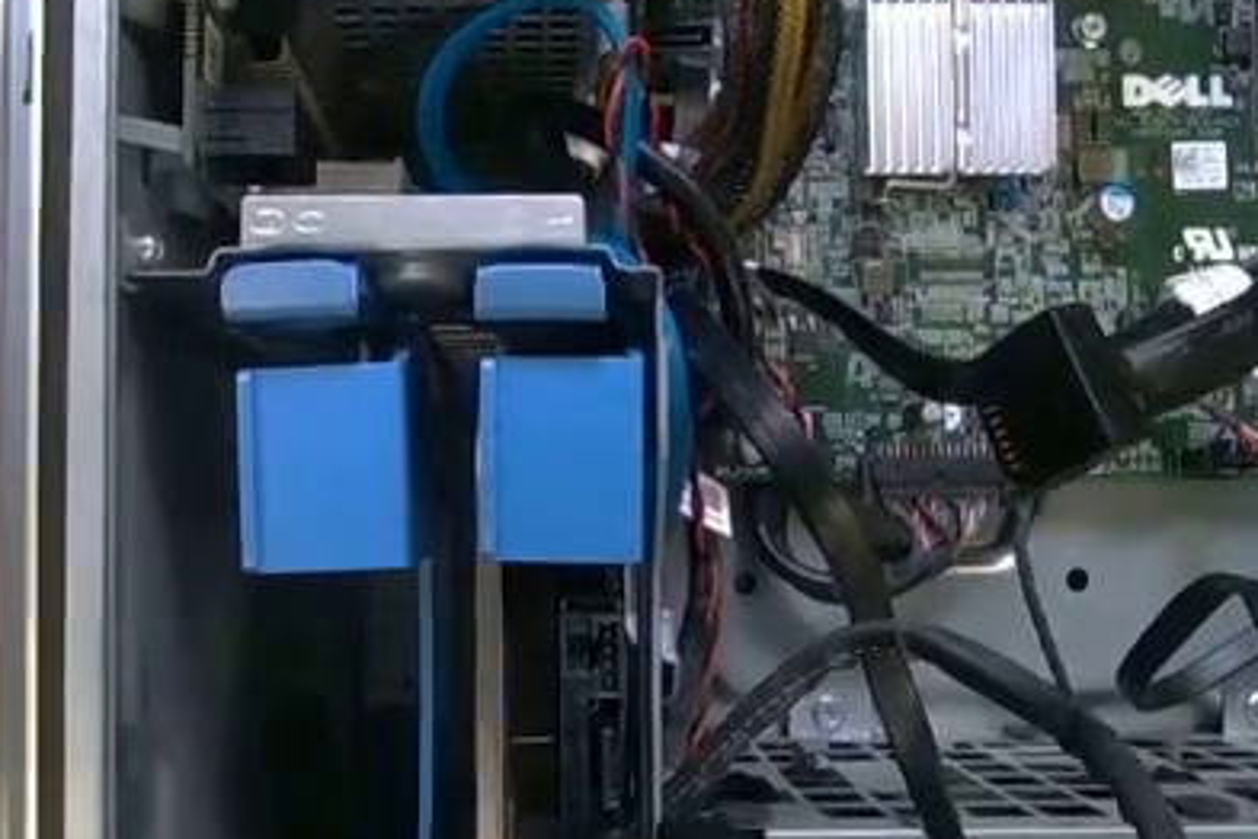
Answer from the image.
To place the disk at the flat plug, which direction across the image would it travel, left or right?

right

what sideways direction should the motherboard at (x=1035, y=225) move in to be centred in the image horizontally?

left

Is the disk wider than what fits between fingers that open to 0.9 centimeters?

Yes

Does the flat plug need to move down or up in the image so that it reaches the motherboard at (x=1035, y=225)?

up

